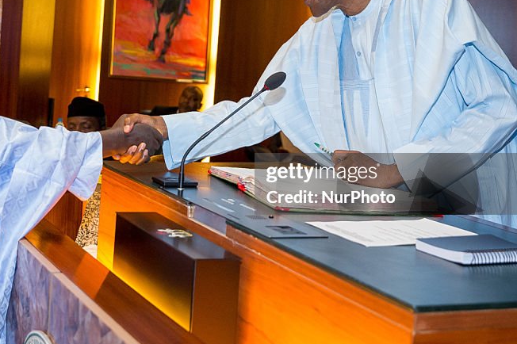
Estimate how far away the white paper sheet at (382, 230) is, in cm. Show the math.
Opposite edges: (308, 222), (476, 234)
Actual size ≈ 38.9 cm
Size in pixels = sqrt((476 - 308)^2 + (234 - 222)^2) = 168 px
Focal length ≈ 800 px
Depth = focal length * actual size / size in pixels = 800 * 38.9 / 168 = 185.2 cm
